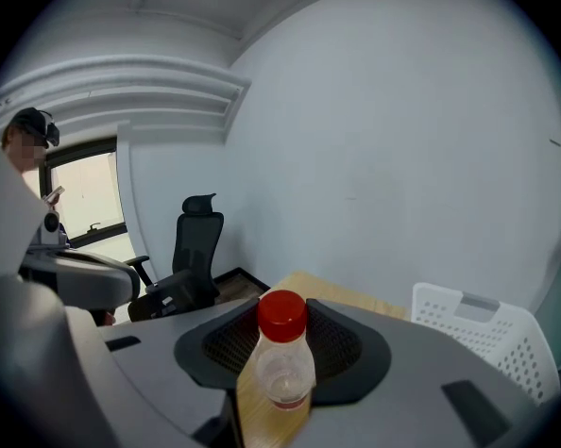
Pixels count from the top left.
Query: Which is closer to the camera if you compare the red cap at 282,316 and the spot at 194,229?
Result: red cap at 282,316
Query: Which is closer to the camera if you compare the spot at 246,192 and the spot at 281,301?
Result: spot at 281,301
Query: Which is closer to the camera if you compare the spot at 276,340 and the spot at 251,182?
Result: spot at 276,340
